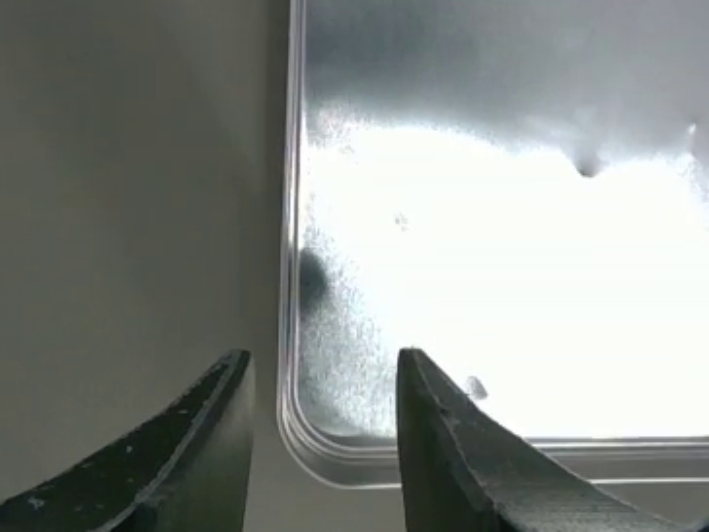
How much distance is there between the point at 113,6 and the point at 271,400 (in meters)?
0.098

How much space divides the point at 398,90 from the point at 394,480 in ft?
0.316

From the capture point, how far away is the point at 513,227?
186mm

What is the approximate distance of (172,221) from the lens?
0.176 metres

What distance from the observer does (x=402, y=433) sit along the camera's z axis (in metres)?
0.132

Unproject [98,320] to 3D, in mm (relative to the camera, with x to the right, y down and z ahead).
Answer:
(-60, 13, 177)

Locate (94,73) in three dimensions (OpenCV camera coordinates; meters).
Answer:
(-0.058, -0.043, 0.168)

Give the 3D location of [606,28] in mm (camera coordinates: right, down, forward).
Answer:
(60, -57, 182)

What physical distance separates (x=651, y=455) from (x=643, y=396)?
0.017 metres

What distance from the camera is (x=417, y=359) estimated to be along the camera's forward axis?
5.32 inches

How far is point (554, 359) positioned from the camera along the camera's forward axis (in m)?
0.193

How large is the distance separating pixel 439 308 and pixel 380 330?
0.60 inches

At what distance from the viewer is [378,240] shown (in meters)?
0.183

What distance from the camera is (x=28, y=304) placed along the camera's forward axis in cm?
17.4

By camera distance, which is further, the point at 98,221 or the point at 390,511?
the point at 390,511

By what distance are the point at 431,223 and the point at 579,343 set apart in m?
0.049

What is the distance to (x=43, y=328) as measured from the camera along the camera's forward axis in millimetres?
175

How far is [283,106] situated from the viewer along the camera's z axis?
6.89 inches

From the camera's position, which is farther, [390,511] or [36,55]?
[390,511]

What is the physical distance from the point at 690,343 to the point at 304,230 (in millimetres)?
104
